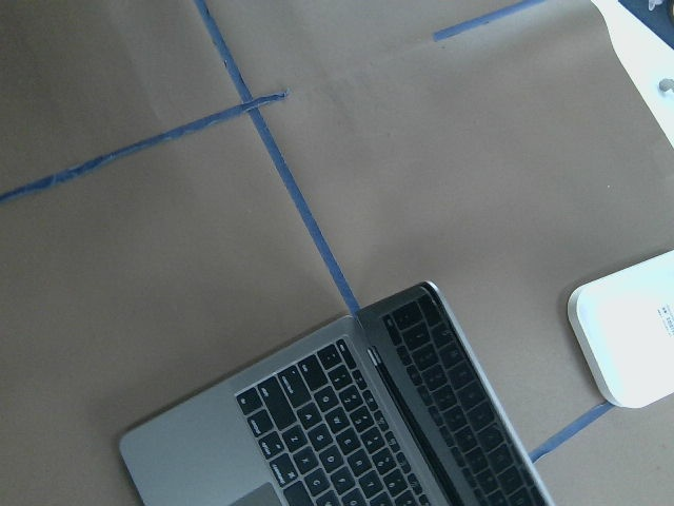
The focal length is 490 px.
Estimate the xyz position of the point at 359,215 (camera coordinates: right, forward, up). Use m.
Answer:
(0.021, 0.455, 0.037)

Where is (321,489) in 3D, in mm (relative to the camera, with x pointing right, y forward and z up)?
(-13, 395, -188)

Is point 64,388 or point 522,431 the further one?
point 522,431

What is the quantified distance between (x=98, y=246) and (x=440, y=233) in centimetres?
30.3

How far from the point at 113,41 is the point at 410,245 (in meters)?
0.330

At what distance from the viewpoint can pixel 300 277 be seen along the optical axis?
43.3 centimetres

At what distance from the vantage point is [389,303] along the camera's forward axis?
43.6cm

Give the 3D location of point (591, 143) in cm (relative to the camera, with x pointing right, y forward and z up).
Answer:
(26.7, 51.5, 11.8)

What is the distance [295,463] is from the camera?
15.57 inches

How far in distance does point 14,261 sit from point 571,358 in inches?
19.51

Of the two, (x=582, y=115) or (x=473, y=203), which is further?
(x=582, y=115)

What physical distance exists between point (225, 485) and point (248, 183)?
25.2cm

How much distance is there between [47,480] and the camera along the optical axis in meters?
0.367

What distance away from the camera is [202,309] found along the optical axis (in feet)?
1.354

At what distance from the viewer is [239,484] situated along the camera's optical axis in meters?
0.386

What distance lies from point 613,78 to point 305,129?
351 millimetres

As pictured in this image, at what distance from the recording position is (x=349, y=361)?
1.373ft

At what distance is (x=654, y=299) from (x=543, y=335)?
0.124 m

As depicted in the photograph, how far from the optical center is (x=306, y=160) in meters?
0.456

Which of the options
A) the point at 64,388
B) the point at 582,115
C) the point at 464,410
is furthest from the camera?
the point at 582,115

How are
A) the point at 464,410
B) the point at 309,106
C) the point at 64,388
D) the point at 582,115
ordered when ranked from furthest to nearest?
the point at 582,115, the point at 309,106, the point at 464,410, the point at 64,388

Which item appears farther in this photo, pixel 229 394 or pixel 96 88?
pixel 96 88

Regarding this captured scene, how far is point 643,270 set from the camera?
0.487 m
